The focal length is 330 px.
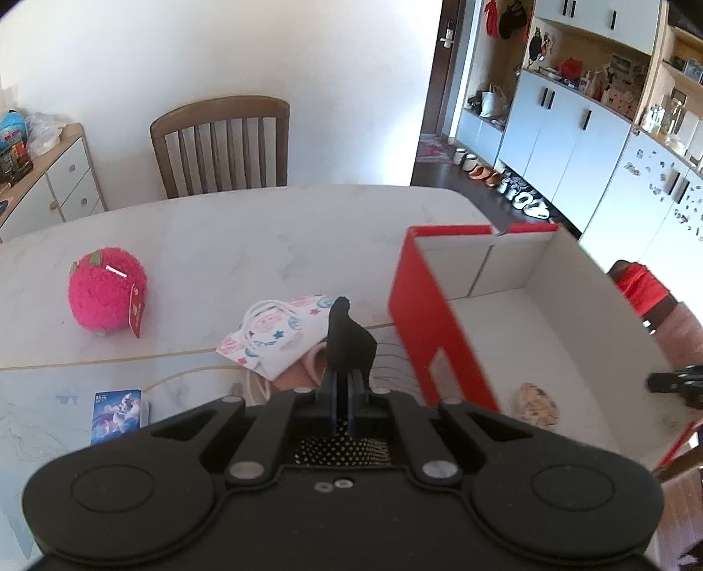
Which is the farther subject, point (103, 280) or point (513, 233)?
point (513, 233)

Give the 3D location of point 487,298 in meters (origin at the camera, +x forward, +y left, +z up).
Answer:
(0.365, -0.168, 0.000)

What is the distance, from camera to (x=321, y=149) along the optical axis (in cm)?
112.3

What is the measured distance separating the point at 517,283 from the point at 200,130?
990 millimetres

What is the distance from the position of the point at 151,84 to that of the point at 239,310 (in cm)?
96.6

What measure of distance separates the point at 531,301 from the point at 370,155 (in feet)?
3.304

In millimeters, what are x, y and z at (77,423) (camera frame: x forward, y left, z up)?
(219, 259, -120)

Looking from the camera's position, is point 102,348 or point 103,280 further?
point 102,348

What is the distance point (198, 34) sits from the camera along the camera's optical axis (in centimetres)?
68.0

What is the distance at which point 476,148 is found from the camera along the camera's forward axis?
244.1 centimetres

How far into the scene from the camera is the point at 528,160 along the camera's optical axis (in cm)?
191.1

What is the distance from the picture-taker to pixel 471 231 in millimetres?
284

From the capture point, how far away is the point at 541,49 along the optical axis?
1.500 meters

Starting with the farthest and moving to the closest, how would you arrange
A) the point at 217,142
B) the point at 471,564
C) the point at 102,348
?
1. the point at 217,142
2. the point at 102,348
3. the point at 471,564

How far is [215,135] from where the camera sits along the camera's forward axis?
35.64 inches

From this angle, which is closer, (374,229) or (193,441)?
(193,441)

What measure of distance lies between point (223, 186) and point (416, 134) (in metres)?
0.763

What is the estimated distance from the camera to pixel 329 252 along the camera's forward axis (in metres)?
0.402

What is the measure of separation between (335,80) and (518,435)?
116.2cm

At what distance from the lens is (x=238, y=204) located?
18.14 inches

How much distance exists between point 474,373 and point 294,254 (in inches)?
10.64

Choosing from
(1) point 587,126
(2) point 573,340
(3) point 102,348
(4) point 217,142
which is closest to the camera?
(3) point 102,348

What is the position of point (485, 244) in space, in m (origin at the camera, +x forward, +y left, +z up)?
(0.298, -0.137, 0.053)
